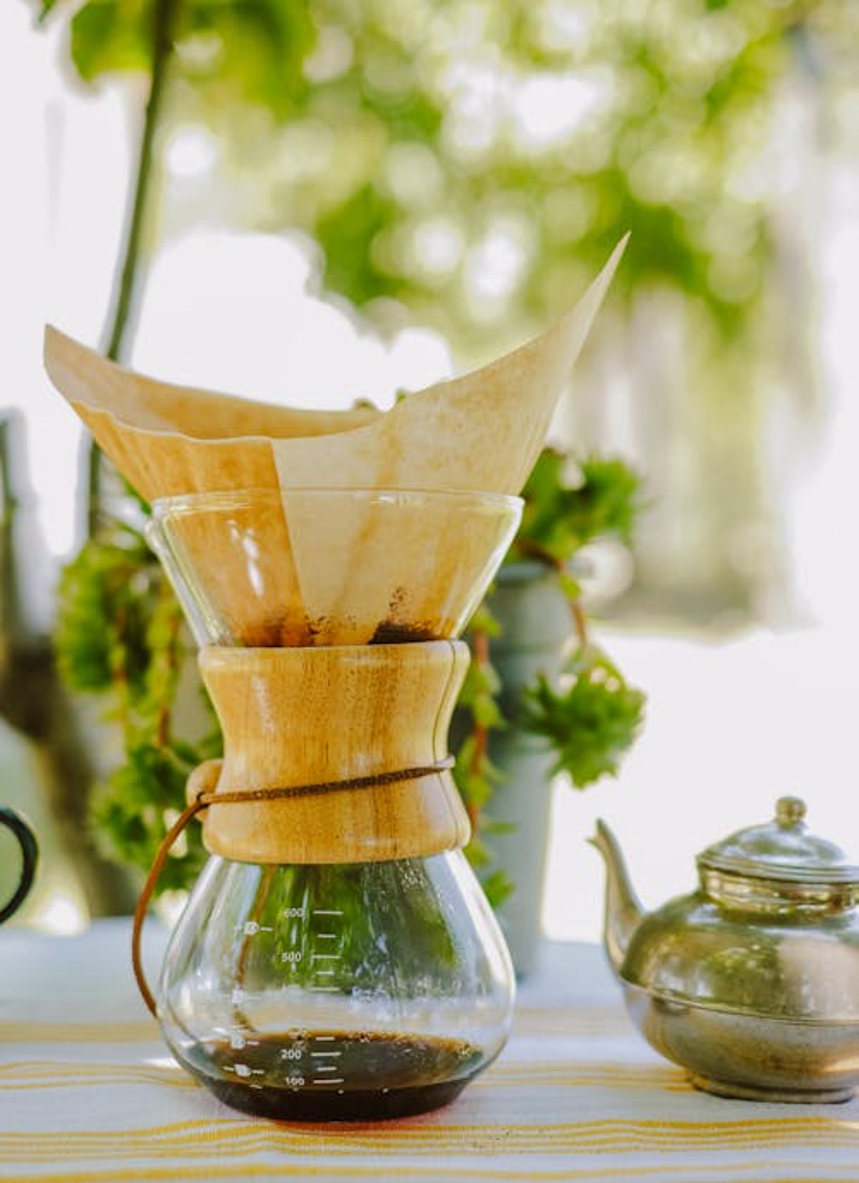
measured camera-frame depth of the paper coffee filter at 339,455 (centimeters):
69.0
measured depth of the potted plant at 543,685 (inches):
36.2
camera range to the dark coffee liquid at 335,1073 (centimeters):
68.9
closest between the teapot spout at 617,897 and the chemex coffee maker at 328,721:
chemex coffee maker
